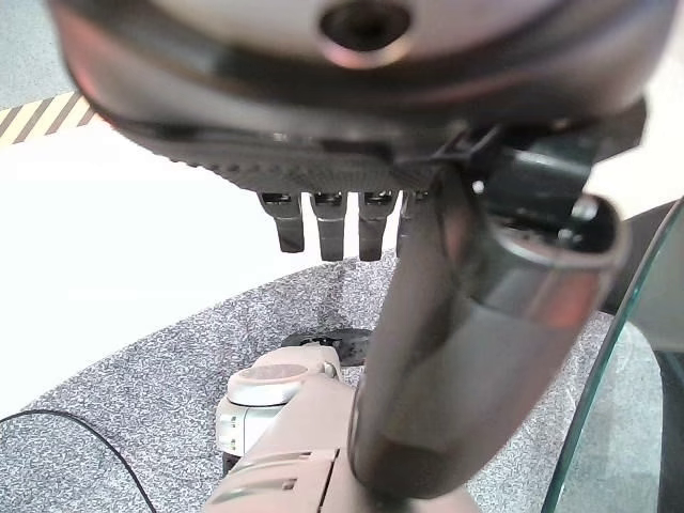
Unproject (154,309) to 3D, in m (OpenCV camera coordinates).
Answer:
(-0.351, 0.064, 0.567)

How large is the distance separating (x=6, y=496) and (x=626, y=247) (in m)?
0.937

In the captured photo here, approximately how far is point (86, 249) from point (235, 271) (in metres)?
0.256

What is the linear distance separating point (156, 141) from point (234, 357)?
0.565m

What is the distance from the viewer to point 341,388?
6.11 inches

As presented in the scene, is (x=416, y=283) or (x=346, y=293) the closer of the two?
(x=416, y=283)

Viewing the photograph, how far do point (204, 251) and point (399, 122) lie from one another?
60.9 centimetres

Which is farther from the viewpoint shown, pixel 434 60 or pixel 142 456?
pixel 142 456

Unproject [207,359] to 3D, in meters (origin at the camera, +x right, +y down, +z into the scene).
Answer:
(-0.256, 0.150, 0.561)

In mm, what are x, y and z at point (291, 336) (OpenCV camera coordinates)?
(-117, 114, 581)

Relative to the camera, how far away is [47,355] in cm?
53.1

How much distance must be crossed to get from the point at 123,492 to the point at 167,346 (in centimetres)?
23.0

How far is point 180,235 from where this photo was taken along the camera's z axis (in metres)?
0.590

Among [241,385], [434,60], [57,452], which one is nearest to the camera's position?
[434,60]

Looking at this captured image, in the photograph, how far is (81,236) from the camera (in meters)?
0.572

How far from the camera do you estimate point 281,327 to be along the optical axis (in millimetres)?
584

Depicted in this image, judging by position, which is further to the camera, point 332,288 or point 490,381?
point 332,288

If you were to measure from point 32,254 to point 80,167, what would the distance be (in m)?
0.173

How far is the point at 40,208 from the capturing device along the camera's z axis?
570 mm

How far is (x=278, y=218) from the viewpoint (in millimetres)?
150

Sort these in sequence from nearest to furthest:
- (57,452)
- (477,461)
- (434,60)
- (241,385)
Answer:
(434,60)
(477,461)
(241,385)
(57,452)

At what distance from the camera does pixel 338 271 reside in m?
0.611

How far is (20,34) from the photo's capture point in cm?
61.2
